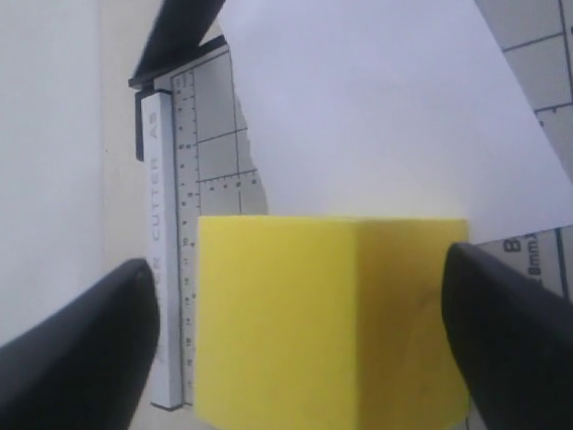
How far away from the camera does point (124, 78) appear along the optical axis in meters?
0.373

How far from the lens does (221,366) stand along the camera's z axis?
0.141 metres

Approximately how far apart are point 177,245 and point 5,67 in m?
0.207

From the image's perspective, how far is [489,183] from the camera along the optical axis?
150 millimetres

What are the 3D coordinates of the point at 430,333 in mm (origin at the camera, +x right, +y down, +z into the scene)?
(40, 33, 137)

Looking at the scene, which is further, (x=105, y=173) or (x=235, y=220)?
(x=105, y=173)

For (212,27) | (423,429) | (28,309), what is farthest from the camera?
(28,309)

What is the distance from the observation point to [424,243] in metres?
0.134

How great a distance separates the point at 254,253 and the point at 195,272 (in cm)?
12.4

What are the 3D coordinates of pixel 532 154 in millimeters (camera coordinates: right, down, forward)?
(72, -18, 142)

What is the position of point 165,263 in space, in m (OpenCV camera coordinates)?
(-0.063, 0.025, 0.255)

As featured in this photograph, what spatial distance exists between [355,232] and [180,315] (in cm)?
16.8

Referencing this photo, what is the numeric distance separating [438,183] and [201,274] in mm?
83

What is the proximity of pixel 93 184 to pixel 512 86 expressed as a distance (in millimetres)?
334

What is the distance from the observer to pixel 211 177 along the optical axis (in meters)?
0.243

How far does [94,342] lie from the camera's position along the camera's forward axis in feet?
0.290

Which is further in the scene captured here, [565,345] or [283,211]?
[283,211]

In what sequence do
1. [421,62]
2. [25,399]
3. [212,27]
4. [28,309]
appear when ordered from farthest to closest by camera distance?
[28,309], [212,27], [421,62], [25,399]

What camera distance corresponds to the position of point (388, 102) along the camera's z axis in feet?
0.571

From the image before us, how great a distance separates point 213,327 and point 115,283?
0.153 feet

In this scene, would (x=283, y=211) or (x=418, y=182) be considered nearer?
(x=418, y=182)

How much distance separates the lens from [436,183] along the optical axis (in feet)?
0.531

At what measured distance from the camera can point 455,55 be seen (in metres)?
0.158
